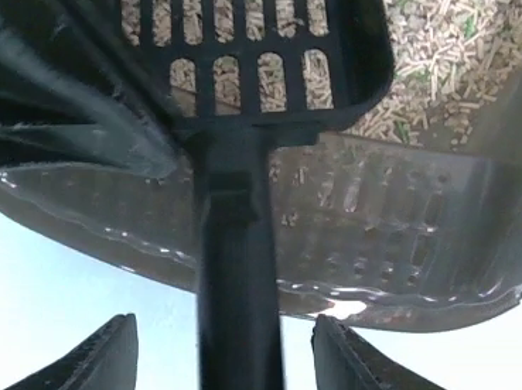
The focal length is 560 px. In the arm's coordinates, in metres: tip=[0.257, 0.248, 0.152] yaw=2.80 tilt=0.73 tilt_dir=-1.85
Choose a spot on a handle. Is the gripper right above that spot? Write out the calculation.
Handle: at (241, 361)
Where the gripper would land: (229, 324)
Error right in the picture ≈ 0.004 m
Error up in the picture ≈ -0.005 m
Picture right, in the arm's axes = (cos(yaw), sin(yaw)) = (cos(2.80), sin(2.80)) = (-0.942, 0.335)
Picture up, in the arm's axes = (-sin(yaw), cos(yaw)) = (-0.335, -0.942)
Move = error right × picture right + error up × picture up = 0.004 × (-0.942, 0.335) + (-0.005) × (-0.335, -0.942) = (-0.002, 0.006) m
Goal = tip + move = (0.257, 0.248) + (-0.002, 0.006) = (0.255, 0.254) m
Distance to move = √((-0.002)² + 0.006²) = 0.006 m
Lined up (within 0.02 m)? 0.006 < 0.02, so yes
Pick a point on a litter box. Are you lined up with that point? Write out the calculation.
Litter box: at (403, 238)
Where the gripper would land: (229, 324)
Error right in the picture ≈ 0.059 m
Error up in the picture ≈ 0.016 m
Picture right, in the arm's axes = (cos(yaw), sin(yaw)) = (cos(2.80), sin(2.80)) = (-0.942, 0.335)
Picture up, in the arm's axes = (-sin(yaw), cos(yaw)) = (-0.335, -0.942)
Move = error right × picture right + error up × picture up = 0.059 × (-0.942, 0.335) + 0.016 × (-0.335, -0.942) = (-0.061, 0.005) m
Goal = tip + move = (0.257, 0.248) + (-0.061, 0.005) = (0.196, 0.253) m
Distance to move = √((-0.061)² + 0.005²) = 0.061 m
Lined up (within 0.02 m)? 0.061 ≥ 0.02, so no
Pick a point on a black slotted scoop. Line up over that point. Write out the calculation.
Black slotted scoop: at (228, 146)
Where the gripper would land: (229, 324)
Error right in the picture ≈ -0.001 m
Error up in the picture ≈ 0.047 m
Picture right, in the arm's axes = (cos(yaw), sin(yaw)) = (cos(2.80), sin(2.80)) = (-0.942, 0.335)
Picture up, in the arm's axes = (-sin(yaw), cos(yaw)) = (-0.335, -0.942)
Move = error right × picture right + error up × picture up = -0.001 × (-0.942, 0.335) + 0.047 × (-0.335, -0.942) = (-0.015, -0.045) m
Goal = tip + move = (0.257, 0.248) + (-0.015, -0.045) = (0.242, 0.203) m
Distance to move = √((-0.015)² + (-0.045)²) = 0.047 m
Lined up before the move (within 0.02 m)? 0.047 ≥ 0.02, so no
